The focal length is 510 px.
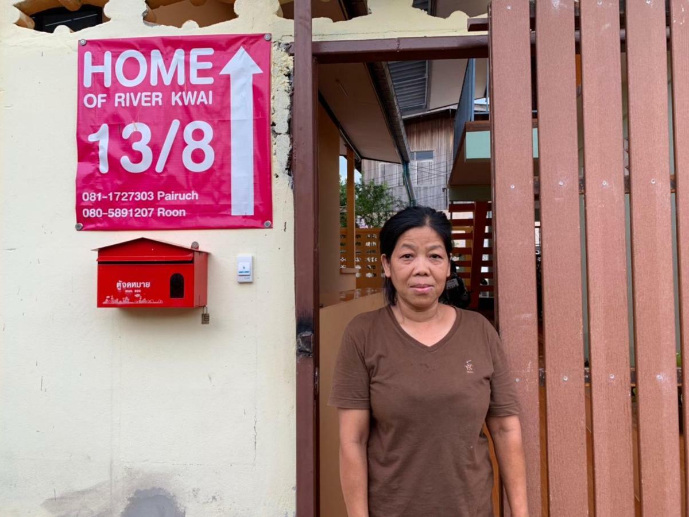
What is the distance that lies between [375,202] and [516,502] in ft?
56.7

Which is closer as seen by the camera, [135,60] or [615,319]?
[615,319]

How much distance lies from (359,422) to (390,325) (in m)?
0.35

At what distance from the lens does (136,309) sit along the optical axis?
2.59 metres

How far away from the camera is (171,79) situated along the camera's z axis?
2.59 metres

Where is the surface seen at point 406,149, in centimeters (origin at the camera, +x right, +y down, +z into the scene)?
(86, -151, 702)

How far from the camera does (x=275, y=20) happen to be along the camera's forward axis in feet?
8.53

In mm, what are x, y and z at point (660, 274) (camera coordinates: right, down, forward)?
(1346, 70, 2159)

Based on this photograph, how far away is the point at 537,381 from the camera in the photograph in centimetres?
213

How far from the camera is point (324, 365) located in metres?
2.92

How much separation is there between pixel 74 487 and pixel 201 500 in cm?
66

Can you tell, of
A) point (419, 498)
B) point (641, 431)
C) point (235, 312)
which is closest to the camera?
point (419, 498)

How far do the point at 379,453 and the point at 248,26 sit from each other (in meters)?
2.14

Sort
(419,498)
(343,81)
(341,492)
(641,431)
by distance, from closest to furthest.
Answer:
(419,498) → (641,431) → (341,492) → (343,81)

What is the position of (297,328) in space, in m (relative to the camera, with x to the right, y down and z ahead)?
(-0.21, 0.31, 2.26)

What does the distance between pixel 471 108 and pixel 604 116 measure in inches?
178

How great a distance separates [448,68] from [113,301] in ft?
20.5

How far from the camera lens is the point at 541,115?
2.18m

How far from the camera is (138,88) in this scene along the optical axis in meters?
2.60

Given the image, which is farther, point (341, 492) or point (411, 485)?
point (341, 492)

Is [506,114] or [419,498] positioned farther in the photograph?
[506,114]

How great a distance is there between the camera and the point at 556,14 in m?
2.18

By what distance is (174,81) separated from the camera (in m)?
2.59
